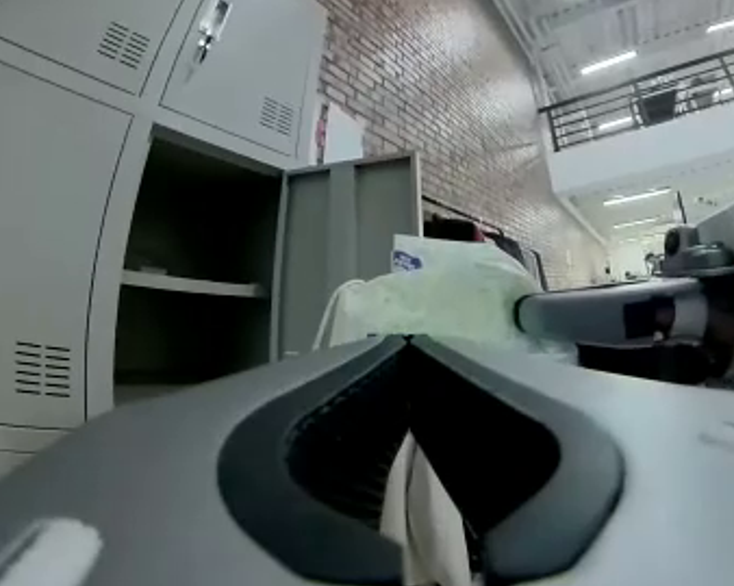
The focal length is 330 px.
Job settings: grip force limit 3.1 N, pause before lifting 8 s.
Question: How far does the spot at column 548, row 9 lie from the point of view of this shot? Use metres.
Answer: around 3.31 m

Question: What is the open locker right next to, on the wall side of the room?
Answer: A brick wall

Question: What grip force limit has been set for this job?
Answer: 3.1 N

Question: Estimate the distance from the camera to the spot at column 200, row 53. Use metres.
Answer: around 0.43 m

Question: So how much further back is the spot at column 672, row 57 than the spot at column 111, row 287, then? Use metres.
Answer: around 2.57 m

Question: So which is further, the spot at column 491, row 218 or the point near column 444, row 283?
Answer: the spot at column 491, row 218

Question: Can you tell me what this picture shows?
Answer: A gripper's-eye view of grey metal lockers, one of them open, with a pale plastic bag or package ahead, a brick wall behind and a railed upper level at the right.

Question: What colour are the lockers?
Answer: Light grey

